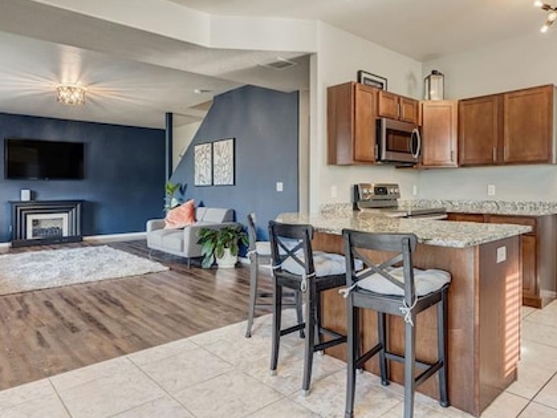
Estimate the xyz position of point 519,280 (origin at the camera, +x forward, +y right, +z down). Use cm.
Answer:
(250, 151, 45)

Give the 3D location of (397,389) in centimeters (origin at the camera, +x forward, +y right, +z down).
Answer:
(239, 70, 105)

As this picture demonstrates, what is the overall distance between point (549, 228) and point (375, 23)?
2.65 metres

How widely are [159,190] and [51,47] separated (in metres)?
6.04

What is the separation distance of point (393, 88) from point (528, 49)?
1449 mm

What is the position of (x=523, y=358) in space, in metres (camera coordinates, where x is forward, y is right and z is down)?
(2.76, 1.68, 1.02)

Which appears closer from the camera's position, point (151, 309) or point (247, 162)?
point (151, 309)

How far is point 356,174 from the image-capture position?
4.32 metres

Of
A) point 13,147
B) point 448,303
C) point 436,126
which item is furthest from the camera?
point 13,147

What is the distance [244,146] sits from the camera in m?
6.34

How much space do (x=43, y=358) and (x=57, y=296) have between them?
177cm

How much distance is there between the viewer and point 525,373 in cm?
254

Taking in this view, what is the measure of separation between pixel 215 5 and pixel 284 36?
684mm

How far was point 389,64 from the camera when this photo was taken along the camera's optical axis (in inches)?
181

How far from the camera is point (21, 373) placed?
2.72 m

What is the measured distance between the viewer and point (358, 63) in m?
4.23

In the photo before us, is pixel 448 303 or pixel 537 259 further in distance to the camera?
pixel 537 259

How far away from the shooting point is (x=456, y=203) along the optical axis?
486cm

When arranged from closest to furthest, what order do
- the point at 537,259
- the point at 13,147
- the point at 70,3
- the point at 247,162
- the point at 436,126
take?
the point at 70,3, the point at 537,259, the point at 436,126, the point at 247,162, the point at 13,147

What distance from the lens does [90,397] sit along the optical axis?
238cm

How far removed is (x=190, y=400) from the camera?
233 centimetres

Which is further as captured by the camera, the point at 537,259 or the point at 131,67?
the point at 131,67

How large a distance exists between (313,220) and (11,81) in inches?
213
